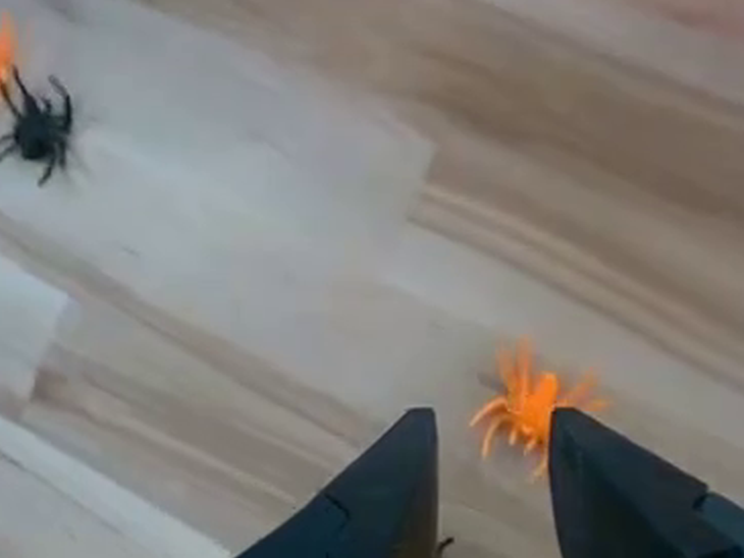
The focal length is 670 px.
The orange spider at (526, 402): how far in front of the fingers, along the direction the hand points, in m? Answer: 0.057 m ahead.
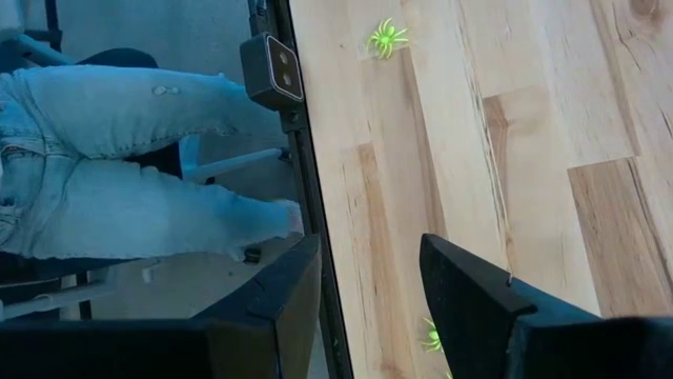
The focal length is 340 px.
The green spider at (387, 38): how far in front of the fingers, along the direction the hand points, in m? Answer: 0.209 m ahead.
